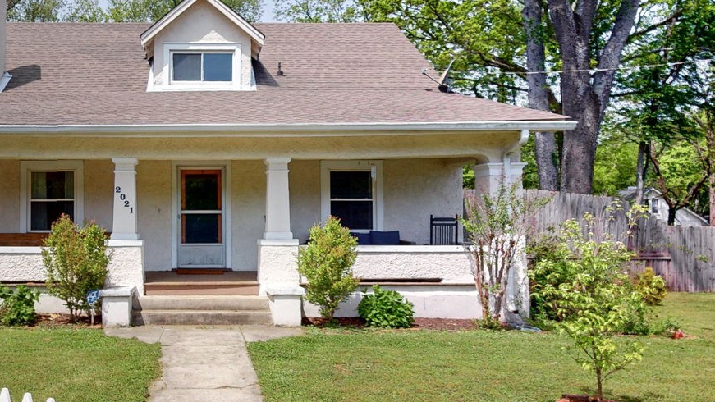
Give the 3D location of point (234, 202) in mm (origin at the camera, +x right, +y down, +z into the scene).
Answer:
(-2674, 24, 13300)

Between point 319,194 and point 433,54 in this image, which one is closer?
point 319,194

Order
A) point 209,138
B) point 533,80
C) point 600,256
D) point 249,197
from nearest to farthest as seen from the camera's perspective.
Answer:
point 600,256 → point 209,138 → point 249,197 → point 533,80

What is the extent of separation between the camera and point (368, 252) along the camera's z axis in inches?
448

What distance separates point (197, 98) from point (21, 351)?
635cm

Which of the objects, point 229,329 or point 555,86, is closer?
point 229,329

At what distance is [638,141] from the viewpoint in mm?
32773

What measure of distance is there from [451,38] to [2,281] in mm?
20020

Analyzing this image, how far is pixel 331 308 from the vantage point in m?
10.4

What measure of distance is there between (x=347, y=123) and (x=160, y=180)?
439cm

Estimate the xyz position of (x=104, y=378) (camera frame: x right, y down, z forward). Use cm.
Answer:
(-276, 193, 656)

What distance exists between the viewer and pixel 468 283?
1169cm

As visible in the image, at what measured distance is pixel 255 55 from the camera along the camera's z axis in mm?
14079

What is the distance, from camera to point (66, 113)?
10647 millimetres

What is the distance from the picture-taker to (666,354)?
969 centimetres

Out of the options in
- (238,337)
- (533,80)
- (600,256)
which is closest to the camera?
(600,256)

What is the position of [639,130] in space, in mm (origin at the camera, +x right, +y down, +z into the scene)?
(9774, -2603, 27113)

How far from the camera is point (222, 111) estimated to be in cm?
1147

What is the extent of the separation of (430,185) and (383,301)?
4152 millimetres

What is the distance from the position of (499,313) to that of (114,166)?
6.97 meters

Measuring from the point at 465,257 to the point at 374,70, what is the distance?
536cm

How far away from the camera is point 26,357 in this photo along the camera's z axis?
23.8 ft

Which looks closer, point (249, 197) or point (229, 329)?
point (229, 329)
